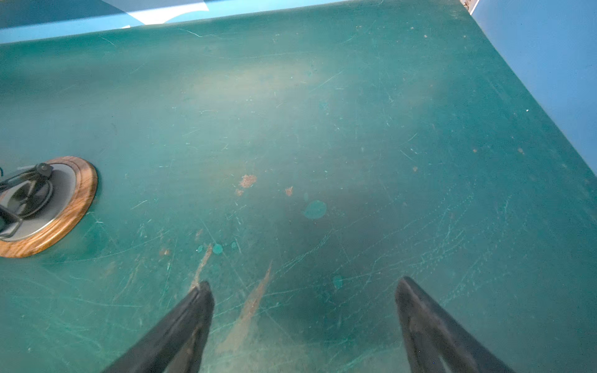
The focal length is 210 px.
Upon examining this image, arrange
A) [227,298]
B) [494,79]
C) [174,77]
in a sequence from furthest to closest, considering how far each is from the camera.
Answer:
[174,77], [494,79], [227,298]

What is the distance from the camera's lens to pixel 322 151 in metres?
0.205

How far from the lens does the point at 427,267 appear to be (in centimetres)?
15.3

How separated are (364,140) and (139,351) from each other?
0.651 feet

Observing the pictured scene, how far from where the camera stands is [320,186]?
0.188 m

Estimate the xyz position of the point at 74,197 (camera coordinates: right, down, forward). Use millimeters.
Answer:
(-209, 23, 193)

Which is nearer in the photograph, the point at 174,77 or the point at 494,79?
the point at 494,79

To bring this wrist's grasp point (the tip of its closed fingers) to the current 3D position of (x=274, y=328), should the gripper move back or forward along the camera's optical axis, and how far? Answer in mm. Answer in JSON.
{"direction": "forward", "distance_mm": 49}

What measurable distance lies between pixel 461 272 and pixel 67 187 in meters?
0.342

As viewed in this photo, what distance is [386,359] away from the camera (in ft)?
0.432

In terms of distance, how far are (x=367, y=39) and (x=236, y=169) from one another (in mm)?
234

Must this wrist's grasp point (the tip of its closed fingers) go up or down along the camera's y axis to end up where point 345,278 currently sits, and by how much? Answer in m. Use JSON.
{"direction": "down", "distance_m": 0.023}

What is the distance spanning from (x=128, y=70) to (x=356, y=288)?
37.5cm

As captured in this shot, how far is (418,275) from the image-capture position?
0.496ft

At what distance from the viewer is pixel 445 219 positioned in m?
0.167

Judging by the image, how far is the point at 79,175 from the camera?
0.204 meters

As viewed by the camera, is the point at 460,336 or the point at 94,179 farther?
the point at 94,179

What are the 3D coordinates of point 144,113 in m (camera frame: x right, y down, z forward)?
(-0.186, -0.064, 0.250)

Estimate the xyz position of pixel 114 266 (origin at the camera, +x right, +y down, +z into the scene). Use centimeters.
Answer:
(-15.2, 7.3, 17.1)

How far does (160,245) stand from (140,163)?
9.1cm

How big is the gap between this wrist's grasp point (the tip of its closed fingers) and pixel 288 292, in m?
0.067

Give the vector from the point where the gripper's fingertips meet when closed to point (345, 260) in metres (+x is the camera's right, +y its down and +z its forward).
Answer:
(0.035, 0.013, 0.065)

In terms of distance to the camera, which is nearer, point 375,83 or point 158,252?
point 158,252

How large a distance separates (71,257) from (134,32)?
32.5cm

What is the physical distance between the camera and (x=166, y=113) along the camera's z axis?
246 millimetres

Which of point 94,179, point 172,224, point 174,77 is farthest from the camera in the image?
point 174,77

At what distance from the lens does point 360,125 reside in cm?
21.6
